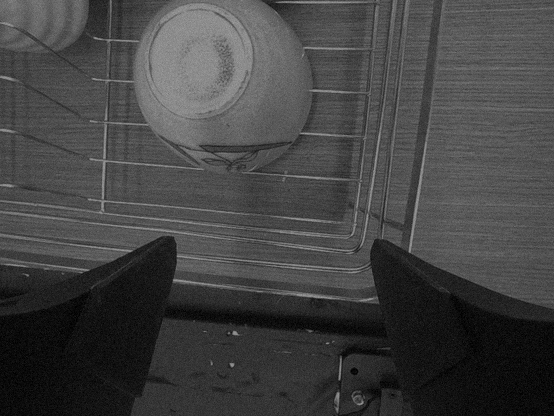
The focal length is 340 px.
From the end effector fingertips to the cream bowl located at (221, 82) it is 0.092 m.
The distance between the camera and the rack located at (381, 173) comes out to 0.256 m.
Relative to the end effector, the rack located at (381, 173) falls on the right.
